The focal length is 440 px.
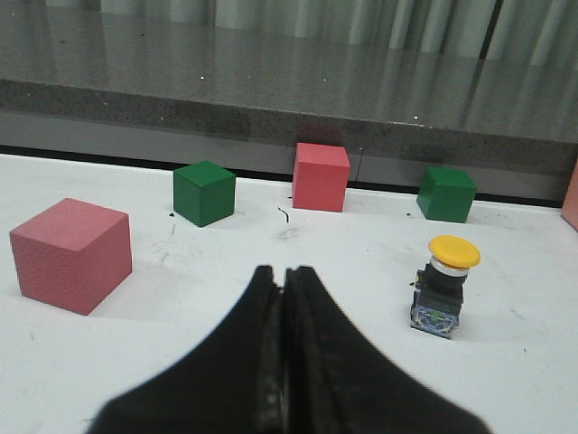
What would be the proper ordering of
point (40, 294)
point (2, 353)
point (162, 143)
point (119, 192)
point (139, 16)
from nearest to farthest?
point (2, 353)
point (40, 294)
point (119, 192)
point (162, 143)
point (139, 16)

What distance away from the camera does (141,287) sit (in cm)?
37.3

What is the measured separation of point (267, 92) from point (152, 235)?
0.265m

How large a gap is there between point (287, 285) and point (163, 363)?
0.227 metres

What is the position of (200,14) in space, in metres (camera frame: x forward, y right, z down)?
(1.089, -0.219, -0.444)

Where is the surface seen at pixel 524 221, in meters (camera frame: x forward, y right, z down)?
(0.558, 0.293, 0.031)

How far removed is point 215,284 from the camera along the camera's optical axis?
387mm

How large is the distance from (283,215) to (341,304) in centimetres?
15.2

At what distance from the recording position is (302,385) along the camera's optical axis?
0.083 m

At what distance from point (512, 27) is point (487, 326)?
0.960 metres

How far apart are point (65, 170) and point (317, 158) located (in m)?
0.307

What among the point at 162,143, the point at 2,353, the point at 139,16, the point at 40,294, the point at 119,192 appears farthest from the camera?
the point at 139,16

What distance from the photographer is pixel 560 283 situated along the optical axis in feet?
1.468

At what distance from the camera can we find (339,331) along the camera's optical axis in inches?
3.36

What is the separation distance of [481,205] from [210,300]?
0.393 metres

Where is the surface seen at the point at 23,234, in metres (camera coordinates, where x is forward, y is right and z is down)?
(0.321, -0.192, 0.027)

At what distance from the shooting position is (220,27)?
1.084m

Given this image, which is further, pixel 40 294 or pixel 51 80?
pixel 51 80

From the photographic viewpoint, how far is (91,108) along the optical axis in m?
0.542

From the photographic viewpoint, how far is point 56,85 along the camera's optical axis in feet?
1.734

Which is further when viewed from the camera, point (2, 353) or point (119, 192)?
point (119, 192)

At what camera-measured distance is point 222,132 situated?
0.557 m
